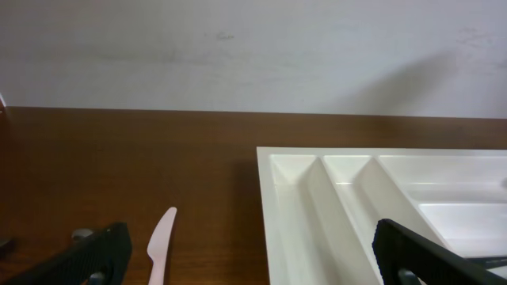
Horizontally, the knife at (159, 241) is offset from the gripper to the left.
In the camera picture, the jaws need to travel toward the knife at (159, 241) by going down.
The knife at (159, 241) lies ahead of the gripper tips, along the gripper axis, by 13.5 cm.
